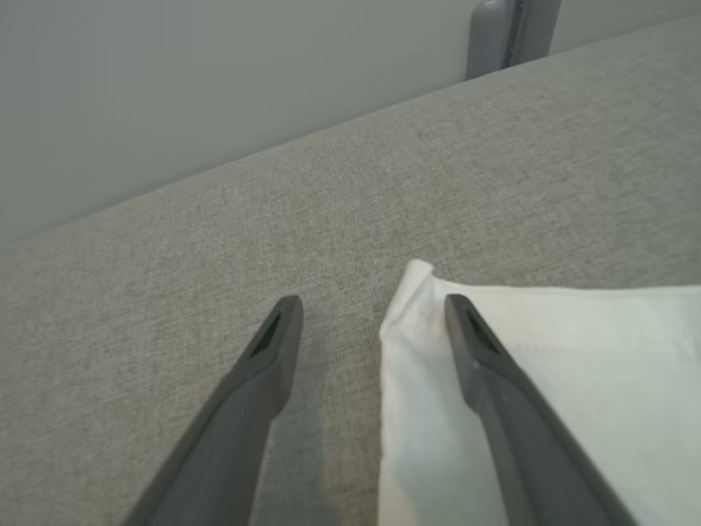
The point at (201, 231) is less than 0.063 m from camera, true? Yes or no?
no
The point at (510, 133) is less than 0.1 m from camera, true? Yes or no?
no
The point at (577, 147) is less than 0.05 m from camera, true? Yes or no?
no
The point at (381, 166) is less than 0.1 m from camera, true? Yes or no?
no
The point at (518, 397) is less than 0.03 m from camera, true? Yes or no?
no
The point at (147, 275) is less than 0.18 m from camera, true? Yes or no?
yes
